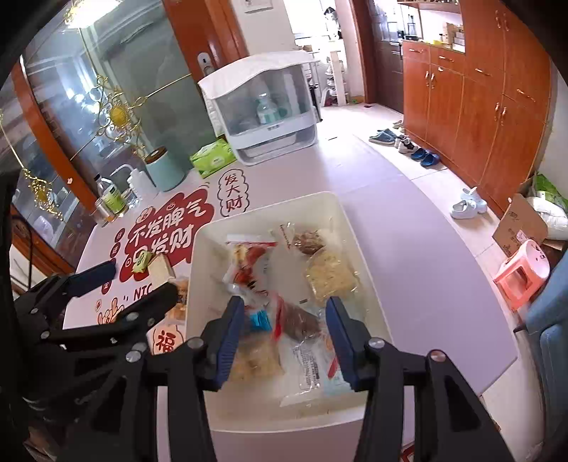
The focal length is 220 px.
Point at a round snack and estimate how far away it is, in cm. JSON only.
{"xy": [308, 242], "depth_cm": 33.4}
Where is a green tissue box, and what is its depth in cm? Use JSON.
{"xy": [213, 156], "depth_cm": 57.3}
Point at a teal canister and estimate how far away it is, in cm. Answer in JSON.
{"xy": [166, 173], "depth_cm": 58.1}
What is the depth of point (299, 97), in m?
0.46
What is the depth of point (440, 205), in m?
1.16
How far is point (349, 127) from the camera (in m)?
2.00
